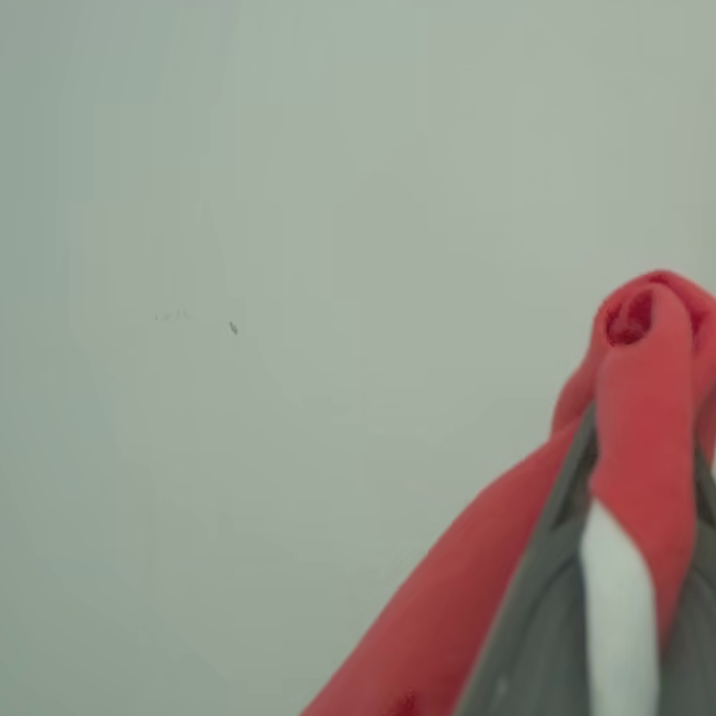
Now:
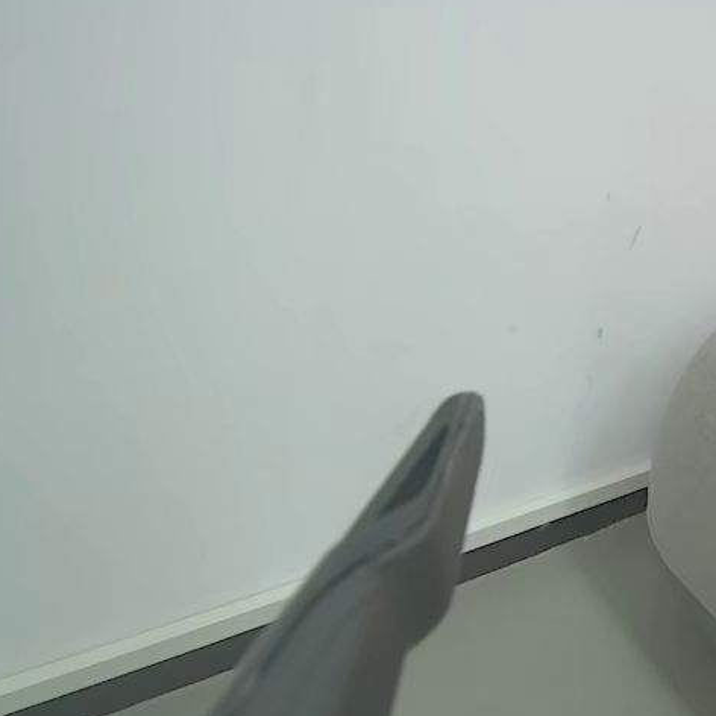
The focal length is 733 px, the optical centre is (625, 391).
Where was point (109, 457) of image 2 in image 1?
out of view
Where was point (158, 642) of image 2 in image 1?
out of view
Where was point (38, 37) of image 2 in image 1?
out of view
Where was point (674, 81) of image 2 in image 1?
[502, 384]
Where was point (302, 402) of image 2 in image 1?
out of view
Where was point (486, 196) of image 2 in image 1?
[350, 540]
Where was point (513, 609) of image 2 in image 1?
out of view
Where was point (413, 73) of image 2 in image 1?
[254, 463]
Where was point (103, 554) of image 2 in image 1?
out of view
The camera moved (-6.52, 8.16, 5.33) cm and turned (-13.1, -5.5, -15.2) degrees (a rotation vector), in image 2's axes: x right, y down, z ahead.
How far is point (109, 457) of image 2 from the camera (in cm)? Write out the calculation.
In image 1: out of view, so can't triangulate
Depth ≈ 50.4 cm
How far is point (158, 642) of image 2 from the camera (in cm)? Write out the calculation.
In image 1: out of view, so can't triangulate
Depth ≈ 57.9 cm
